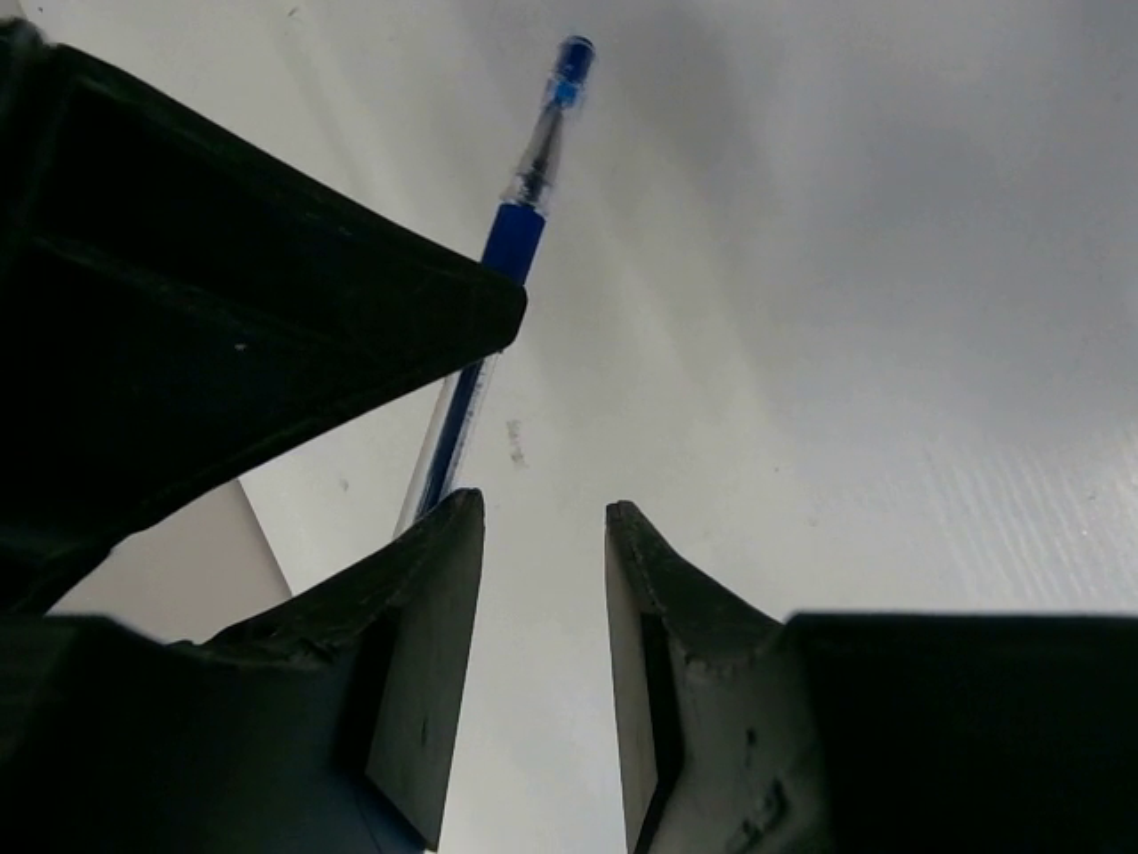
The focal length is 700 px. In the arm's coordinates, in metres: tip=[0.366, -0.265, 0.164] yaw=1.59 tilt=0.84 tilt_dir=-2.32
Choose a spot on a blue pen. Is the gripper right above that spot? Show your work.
Blue pen: at (516, 232)
Spot straight below the gripper: (803, 378)
Error right in the image ≈ -0.013 m
Error up in the image ≈ 0.056 m
Image right, in the arm's axes = (cos(yaw), sin(yaw)) = (cos(1.59), sin(1.59)) = (-0.019, 1.000)
Image up, in the arm's axes = (-sin(yaw), cos(yaw)) = (-1.000, -0.019)
Move = error right · image right + error up · image up = -0.013 · (-0.019, 1.000) + 0.056 · (-1.000, -0.019) = (-0.056, -0.014) m
New position = tip + move = (0.366, -0.265) + (-0.056, -0.014) = (0.310, -0.279) m
Length of the move = √((-0.056)² + (-0.014)²) = 0.058 m
Lined up (within 0.02 m)? 0.058 ≥ 0.02, so no
